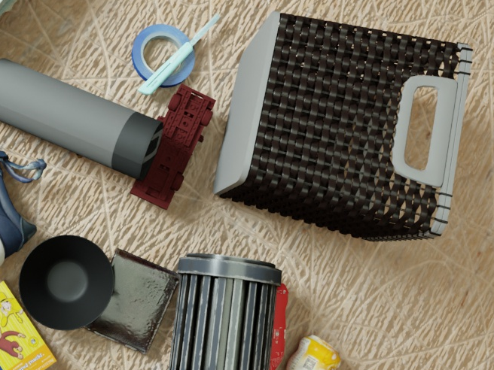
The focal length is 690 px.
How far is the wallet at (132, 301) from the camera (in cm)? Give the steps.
Opposite edges: (150, 262), (116, 342)
Physical span ≈ 12.1 cm
Span in pixels = √((150 - 116)² + (342 - 262)²) = 87 px
Distance = focal length · physical span / span in pixels = 690 · 12.1 / 87 = 96.0 cm
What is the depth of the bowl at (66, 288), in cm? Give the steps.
Opposite edges: (18, 283), (114, 282)
Physical span ≈ 12.9 cm
Span in pixels = √((114 - 18)² + (283 - 282)²) = 96 px
Distance = focal length · physical span / span in pixels = 690 · 12.9 / 96 = 92.7 cm
